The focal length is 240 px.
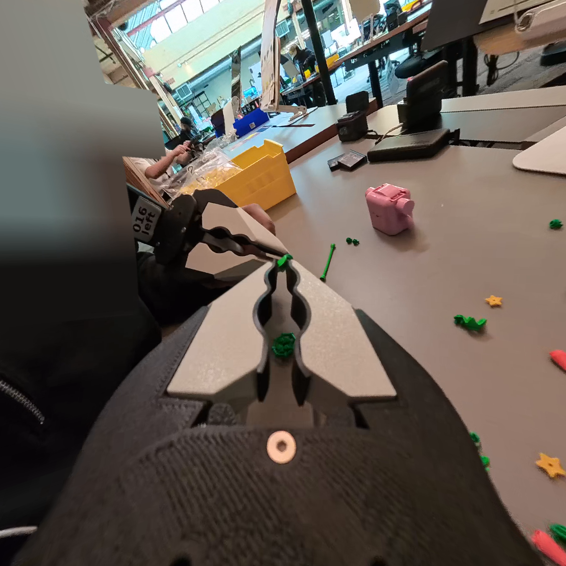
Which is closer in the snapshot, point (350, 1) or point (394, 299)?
point (394, 299)

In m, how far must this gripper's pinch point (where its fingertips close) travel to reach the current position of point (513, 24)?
0.320

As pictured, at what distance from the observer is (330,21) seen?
15.638 feet

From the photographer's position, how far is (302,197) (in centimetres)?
51.9

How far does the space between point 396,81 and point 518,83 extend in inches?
48.49

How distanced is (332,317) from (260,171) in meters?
0.479

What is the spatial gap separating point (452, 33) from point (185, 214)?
1.184 feet

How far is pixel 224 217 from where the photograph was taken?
0.198 metres

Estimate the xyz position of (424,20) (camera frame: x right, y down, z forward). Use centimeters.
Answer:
(96.8, -179.5, 162.2)

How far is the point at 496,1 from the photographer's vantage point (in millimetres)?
228

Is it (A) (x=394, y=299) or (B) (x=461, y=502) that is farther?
(A) (x=394, y=299)

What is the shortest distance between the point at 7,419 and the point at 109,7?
6.767 metres

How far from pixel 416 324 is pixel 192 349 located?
19.6 centimetres

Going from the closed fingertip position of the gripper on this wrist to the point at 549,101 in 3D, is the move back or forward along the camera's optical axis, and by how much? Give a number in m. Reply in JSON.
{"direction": "forward", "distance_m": 0.206}

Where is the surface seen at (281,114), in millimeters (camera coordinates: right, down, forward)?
(-9, -1182, 1666)

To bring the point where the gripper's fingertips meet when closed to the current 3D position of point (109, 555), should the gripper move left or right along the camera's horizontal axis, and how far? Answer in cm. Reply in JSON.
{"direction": "left", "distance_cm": 2.7}

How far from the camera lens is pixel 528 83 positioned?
191.0 cm

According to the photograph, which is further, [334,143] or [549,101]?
[334,143]

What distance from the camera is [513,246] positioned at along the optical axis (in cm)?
21.9

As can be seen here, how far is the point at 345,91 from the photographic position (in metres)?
4.719

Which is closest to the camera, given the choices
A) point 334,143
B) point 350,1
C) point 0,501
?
point 0,501

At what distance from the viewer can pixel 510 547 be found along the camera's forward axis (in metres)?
0.040

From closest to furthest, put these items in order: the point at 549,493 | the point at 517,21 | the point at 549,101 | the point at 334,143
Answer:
the point at 549,493 → the point at 517,21 → the point at 549,101 → the point at 334,143

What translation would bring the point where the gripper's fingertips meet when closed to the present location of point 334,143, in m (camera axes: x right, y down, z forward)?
(0.151, -0.395, 0.543)

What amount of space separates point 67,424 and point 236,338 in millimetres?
236

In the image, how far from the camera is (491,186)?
0.939 feet

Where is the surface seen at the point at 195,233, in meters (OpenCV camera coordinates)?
(-0.083, -0.047, 0.226)
